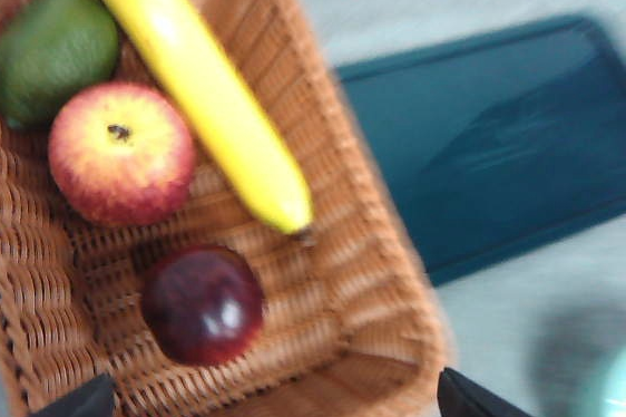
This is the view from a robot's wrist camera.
true width of the dark maroon plum: 0.055 m
the dark tray depth (from camera): 0.367 m
the wicker basket range from camera: 0.284 m
camera range to the dark maroon plum: 0.228 m
